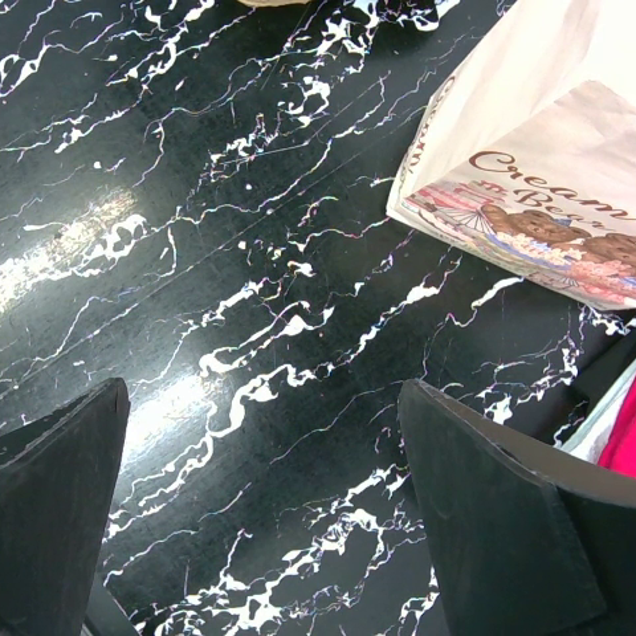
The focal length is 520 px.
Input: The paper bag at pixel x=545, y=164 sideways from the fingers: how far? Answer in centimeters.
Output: right: 13.2
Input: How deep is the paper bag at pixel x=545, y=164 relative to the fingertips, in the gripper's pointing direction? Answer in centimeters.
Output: 13.1
